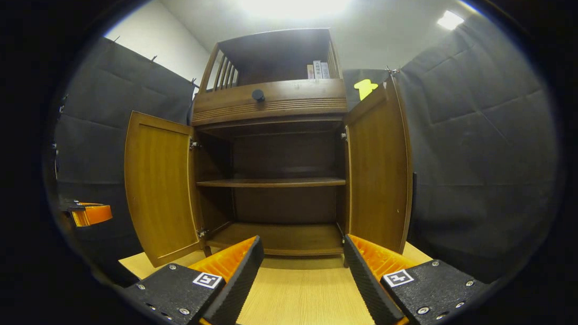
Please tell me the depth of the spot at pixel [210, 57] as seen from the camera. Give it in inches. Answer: approx. 24.0in
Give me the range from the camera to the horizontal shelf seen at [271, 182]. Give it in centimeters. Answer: approx. 55.0cm
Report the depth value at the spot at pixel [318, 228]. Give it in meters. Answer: approx. 0.793m
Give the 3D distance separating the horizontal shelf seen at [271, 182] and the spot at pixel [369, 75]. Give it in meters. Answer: approx. 1.341m
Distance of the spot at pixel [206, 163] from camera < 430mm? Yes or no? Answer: no
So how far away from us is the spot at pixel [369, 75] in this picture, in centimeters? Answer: approx. 117.3cm
